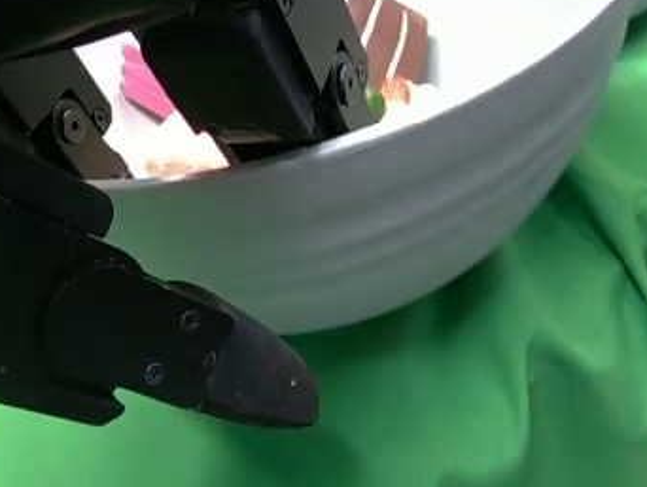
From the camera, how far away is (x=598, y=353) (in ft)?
0.683

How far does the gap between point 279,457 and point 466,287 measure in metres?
0.073

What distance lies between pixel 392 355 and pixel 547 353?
0.133 ft

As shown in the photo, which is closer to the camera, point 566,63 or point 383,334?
point 566,63

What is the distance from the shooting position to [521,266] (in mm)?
224

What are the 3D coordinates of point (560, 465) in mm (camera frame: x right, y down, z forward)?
(62, 58, 207)

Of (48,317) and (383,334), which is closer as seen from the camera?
(48,317)

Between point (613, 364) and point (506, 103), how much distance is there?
11.0cm

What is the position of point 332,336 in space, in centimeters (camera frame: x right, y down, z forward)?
(0.2, 2.7, 22.0)

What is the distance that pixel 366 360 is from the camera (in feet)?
0.694

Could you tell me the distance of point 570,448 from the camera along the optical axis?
208 millimetres

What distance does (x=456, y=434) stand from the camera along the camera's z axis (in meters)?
0.193

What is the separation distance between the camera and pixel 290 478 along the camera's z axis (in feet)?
0.626

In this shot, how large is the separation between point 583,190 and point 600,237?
0.016m

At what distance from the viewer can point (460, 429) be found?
0.635 ft

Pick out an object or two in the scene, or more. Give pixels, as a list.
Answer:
- bowl (454, 146)

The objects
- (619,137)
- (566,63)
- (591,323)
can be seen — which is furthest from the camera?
(619,137)

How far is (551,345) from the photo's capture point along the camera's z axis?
0.205 metres
